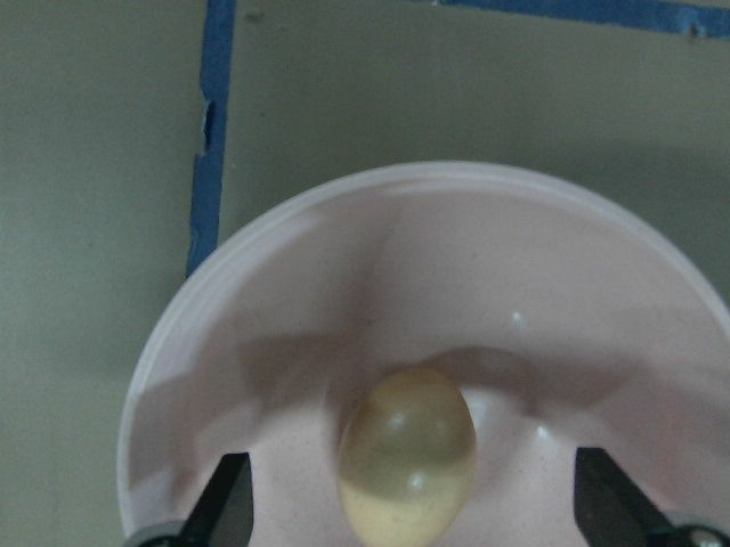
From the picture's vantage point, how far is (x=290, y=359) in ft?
0.56

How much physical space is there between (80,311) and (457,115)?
149 millimetres

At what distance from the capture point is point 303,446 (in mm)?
180

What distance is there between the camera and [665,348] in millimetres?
141

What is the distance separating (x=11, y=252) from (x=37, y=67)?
64mm

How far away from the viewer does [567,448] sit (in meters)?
0.18

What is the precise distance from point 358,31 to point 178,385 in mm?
125

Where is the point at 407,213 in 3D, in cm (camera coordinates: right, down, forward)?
(1.0, -1.6, 14.2)

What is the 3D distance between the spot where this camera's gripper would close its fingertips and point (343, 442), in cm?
2.2

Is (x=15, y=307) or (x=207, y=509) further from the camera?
(x=15, y=307)

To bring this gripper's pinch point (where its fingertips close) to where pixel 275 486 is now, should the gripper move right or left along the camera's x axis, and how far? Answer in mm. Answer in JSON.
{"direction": "left", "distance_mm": 42}

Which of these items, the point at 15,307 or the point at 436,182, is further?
the point at 15,307

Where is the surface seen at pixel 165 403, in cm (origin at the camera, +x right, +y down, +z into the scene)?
(-5.0, 3.2, 12.9)

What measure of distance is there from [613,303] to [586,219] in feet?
0.11

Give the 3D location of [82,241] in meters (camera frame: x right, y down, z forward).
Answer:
(-0.100, -0.011, 0.184)

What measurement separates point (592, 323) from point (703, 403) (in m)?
0.04

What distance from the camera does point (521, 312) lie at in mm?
176

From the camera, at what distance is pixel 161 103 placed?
0.583 ft

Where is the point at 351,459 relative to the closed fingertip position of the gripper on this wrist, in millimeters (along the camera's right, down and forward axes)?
(-17, -1, 1)

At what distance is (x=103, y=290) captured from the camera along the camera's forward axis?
0.19m

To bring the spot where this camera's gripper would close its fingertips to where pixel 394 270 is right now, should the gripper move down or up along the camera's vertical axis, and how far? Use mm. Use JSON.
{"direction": "up", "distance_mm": 59}

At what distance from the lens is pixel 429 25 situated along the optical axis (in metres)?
0.17

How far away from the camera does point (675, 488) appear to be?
0.474 feet

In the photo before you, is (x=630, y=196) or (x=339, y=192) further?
(x=630, y=196)

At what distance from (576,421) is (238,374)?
4.41 inches
